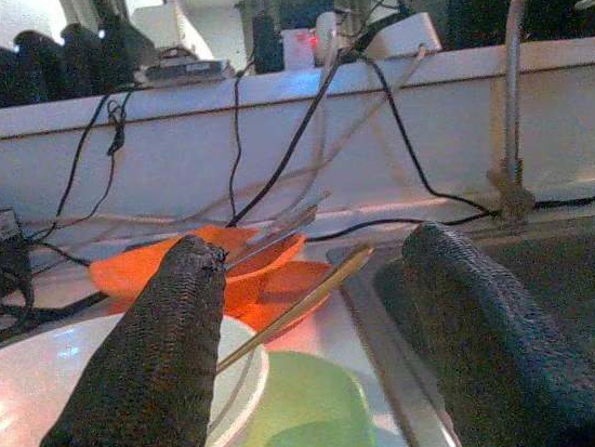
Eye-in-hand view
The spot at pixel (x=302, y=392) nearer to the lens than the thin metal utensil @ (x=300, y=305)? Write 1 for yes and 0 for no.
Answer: 0
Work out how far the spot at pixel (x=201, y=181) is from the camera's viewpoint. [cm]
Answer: 59.8 cm
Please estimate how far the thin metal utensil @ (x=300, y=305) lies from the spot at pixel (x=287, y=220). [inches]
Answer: 10.6 in
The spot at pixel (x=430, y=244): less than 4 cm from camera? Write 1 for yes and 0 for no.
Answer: 0
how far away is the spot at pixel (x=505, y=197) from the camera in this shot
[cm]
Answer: 56.1 cm
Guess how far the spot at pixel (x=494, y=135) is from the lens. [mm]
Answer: 620 mm
